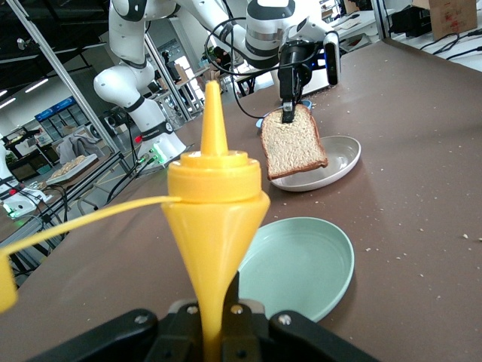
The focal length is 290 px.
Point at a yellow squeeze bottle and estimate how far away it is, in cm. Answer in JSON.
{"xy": [216, 219], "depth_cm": 10.7}
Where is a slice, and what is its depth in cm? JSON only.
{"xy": [294, 148], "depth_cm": 54.5}
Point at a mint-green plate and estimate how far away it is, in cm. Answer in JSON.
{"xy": [297, 267], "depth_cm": 40.1}
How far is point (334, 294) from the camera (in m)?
0.323
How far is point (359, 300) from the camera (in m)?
0.326
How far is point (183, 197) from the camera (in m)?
0.111
